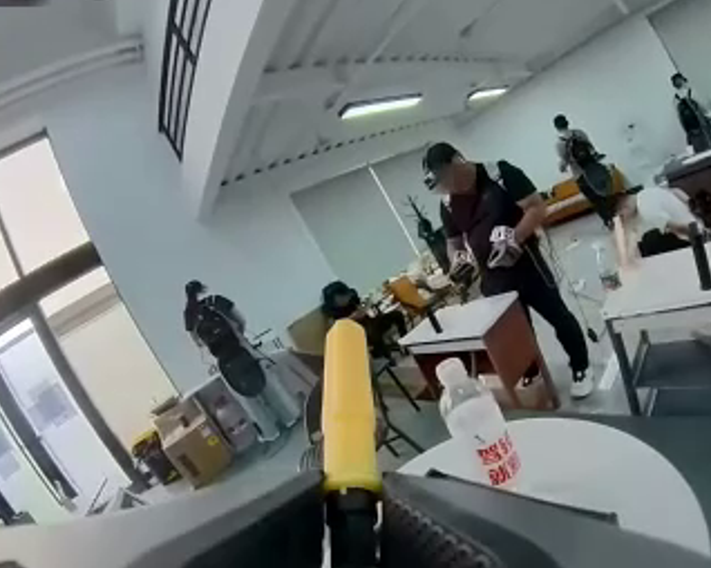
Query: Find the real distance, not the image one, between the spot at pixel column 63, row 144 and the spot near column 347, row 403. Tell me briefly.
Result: Roughly 4.90m in a straight line.
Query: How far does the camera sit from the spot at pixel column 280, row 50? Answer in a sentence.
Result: The camera is 2.30m from the spot at pixel column 280, row 50.
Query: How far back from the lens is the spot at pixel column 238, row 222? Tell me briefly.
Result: That's 4.14m.
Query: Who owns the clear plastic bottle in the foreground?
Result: Can't tell from the photo.
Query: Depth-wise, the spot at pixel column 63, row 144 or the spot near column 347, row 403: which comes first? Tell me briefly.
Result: The spot near column 347, row 403 is in front.
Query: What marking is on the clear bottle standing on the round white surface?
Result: It has red printed characters on its side.
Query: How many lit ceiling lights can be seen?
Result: Two lit ceiling lights can be seen.
